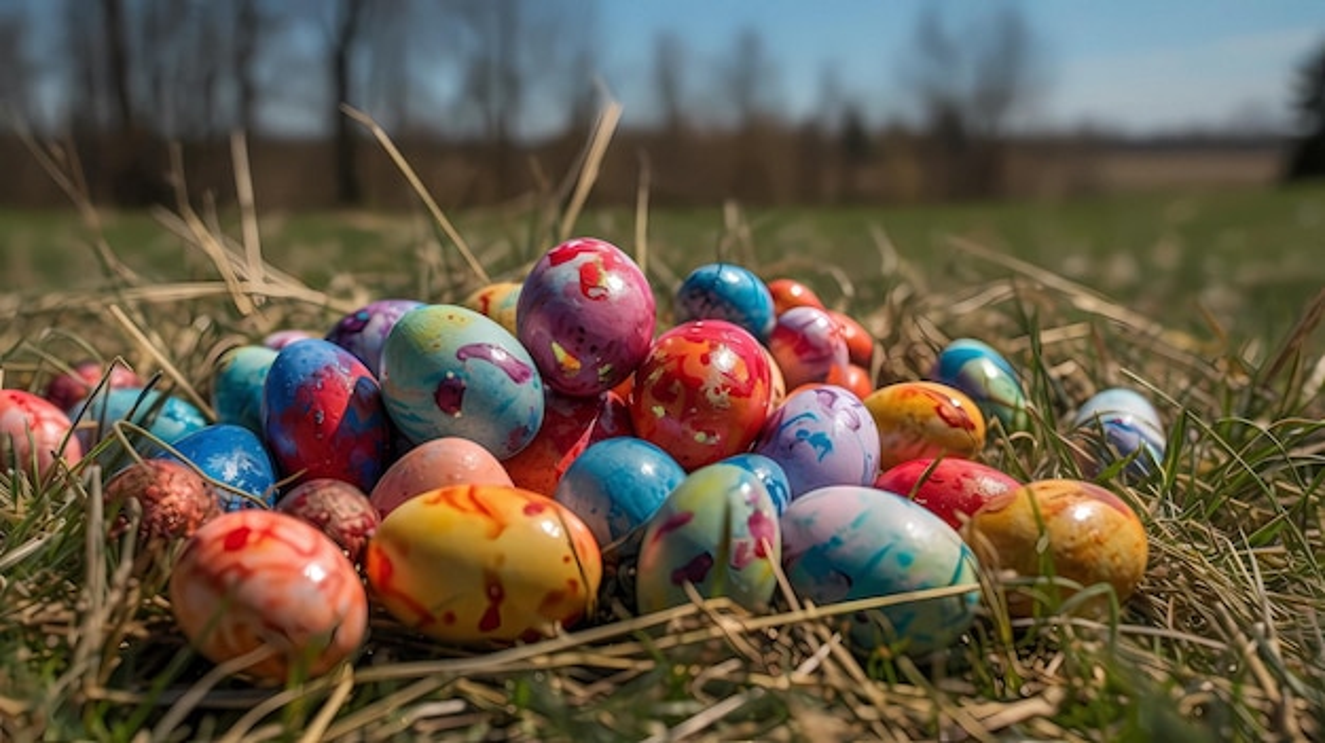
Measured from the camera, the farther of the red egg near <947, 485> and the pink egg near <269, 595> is the red egg.
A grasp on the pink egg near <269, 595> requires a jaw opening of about 4.0 cm.
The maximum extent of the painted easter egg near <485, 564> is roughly 6.0 cm.
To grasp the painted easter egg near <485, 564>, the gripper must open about 3.9 cm.
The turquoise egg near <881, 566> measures 3.7 cm across.
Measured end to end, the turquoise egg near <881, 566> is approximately 5.6 cm.
